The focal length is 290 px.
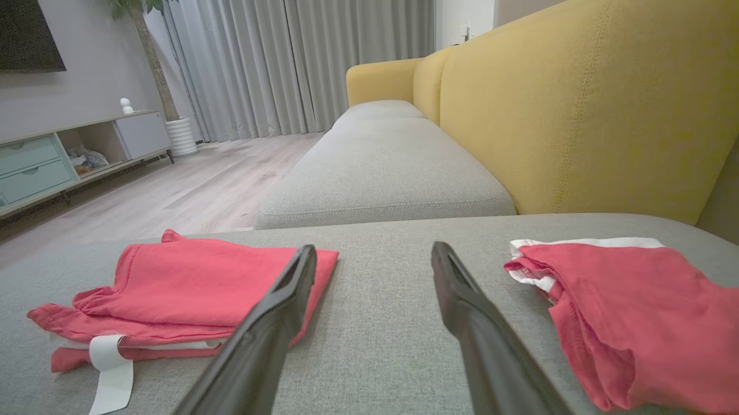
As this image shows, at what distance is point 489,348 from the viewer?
0.219ft

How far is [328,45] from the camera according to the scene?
10.231ft

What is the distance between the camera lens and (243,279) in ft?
0.845

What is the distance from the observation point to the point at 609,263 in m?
0.198

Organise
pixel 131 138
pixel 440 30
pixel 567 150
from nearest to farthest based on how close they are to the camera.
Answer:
pixel 567 150 < pixel 131 138 < pixel 440 30

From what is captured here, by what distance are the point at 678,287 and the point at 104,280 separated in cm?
56.0

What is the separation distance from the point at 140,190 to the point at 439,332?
2.489 meters

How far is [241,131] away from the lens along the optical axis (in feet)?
11.634

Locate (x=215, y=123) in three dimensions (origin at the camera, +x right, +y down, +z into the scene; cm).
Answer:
(-192.8, -132.5, 350.2)

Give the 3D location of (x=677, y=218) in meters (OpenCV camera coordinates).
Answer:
(0.541, -0.021, 0.479)

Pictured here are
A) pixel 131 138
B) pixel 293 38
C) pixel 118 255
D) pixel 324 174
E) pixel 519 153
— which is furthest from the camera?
pixel 293 38

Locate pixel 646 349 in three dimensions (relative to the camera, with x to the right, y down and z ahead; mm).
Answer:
(145, 63, 143)

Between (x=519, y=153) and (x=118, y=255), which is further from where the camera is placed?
(x=519, y=153)

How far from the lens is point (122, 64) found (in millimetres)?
2475

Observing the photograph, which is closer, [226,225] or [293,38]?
[226,225]

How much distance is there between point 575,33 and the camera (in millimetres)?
423

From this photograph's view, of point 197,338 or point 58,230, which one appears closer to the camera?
point 197,338

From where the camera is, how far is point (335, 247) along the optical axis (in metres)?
0.343

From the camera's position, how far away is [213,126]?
3514 mm

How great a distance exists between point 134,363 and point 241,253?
12.0cm

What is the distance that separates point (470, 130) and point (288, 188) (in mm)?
621

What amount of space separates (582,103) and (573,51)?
83 millimetres

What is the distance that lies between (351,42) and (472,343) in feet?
12.118
